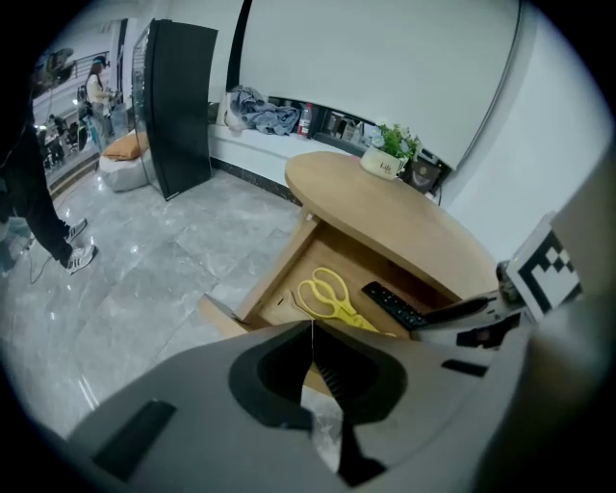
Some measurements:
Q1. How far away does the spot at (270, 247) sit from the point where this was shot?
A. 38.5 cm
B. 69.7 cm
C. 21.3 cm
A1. B.

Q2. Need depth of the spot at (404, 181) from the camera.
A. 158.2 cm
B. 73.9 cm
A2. B.

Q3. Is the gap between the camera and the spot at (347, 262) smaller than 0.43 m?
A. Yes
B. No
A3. A.

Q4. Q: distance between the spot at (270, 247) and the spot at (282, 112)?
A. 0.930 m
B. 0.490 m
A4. A.

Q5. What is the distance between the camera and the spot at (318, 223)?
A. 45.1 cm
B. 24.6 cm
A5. B.

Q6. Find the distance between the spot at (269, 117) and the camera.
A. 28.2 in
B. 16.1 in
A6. A.

